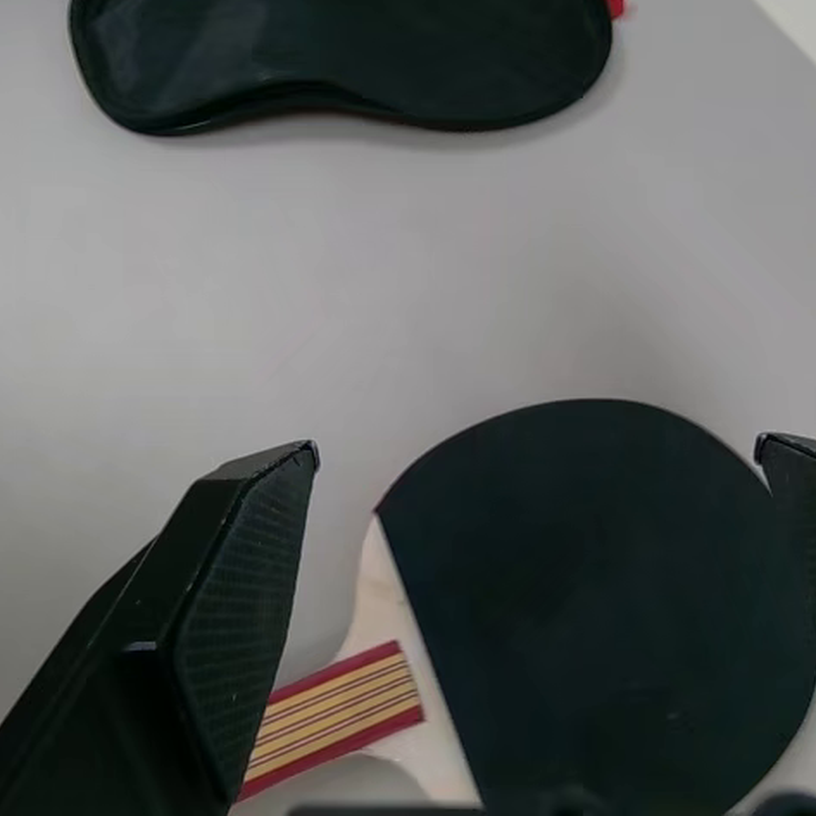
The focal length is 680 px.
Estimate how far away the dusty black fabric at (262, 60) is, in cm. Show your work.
Physical span ≈ 25.3 cm
Edge pixels: (78, 60), (604, 60)
Span in the image = 604 − 78 = 526 px
Distance from the camera = focal length × physical span / span in the image = 680 × 25.3 / 526 = 32.7 cm
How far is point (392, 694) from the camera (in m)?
0.200
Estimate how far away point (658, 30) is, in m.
0.381
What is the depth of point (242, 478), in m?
0.082
